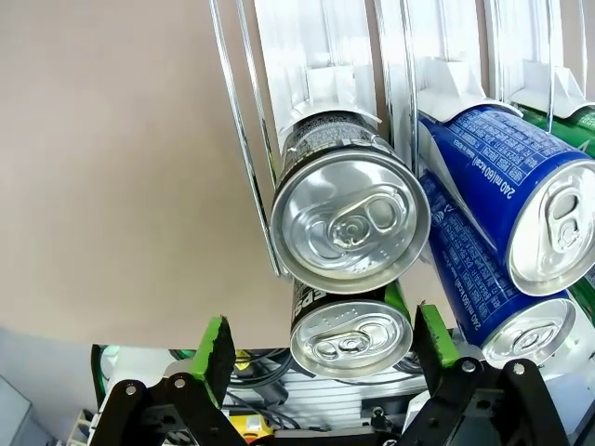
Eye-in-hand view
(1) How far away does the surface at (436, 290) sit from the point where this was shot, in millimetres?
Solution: 280 mm
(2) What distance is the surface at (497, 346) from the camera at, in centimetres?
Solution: 11.0 cm
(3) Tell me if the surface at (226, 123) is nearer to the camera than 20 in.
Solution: yes
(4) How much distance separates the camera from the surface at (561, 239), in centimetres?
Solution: 8.4 cm
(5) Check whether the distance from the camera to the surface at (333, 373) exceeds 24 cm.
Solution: no
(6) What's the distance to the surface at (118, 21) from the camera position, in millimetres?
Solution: 173 mm
